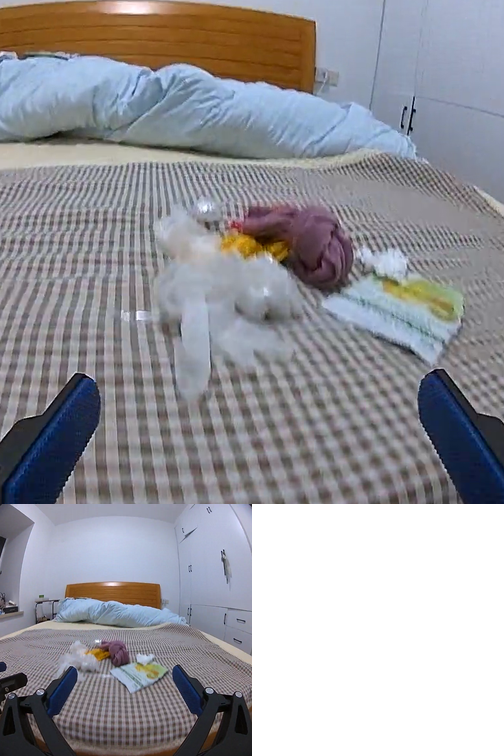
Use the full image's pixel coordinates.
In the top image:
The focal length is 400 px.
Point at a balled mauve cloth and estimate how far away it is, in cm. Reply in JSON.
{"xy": [315, 245], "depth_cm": 41.0}
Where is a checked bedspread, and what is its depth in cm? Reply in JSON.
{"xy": [3, 284], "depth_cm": 32.5}
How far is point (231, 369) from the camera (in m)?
0.270
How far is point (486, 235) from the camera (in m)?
0.658
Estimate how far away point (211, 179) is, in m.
0.760
